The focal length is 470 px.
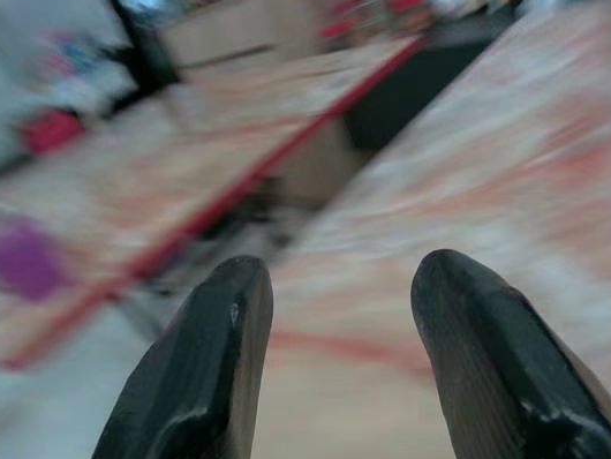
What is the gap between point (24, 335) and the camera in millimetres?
449

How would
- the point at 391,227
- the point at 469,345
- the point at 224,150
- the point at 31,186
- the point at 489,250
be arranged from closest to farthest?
the point at 469,345 < the point at 489,250 < the point at 391,227 < the point at 224,150 < the point at 31,186

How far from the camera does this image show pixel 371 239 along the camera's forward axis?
34.4 cm

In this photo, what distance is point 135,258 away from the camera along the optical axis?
1.654 feet

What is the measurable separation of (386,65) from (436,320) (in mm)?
828

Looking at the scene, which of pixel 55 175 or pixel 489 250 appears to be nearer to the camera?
pixel 489 250

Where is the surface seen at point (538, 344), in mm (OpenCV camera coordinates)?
(33, 16, 65)

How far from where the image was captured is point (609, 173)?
1.027ft

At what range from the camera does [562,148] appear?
0.362 metres

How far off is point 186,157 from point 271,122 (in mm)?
151

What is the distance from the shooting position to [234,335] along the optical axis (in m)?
0.067

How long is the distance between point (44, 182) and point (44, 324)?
0.532 meters

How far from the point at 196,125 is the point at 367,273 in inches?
26.08

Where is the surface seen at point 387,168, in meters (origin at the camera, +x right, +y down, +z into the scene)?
(0.077, -0.056, 0.437)

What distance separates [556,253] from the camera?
0.263m

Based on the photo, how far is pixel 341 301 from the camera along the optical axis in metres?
0.292

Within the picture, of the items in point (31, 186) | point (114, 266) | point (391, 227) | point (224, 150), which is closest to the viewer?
point (391, 227)

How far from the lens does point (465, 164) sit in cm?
39.2

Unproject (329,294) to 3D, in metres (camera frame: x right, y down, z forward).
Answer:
(0.015, 0.043, 0.303)

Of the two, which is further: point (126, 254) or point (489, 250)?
point (126, 254)

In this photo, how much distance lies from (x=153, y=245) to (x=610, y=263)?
0.429m

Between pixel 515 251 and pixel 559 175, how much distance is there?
93 mm

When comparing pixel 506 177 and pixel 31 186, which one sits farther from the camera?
pixel 31 186
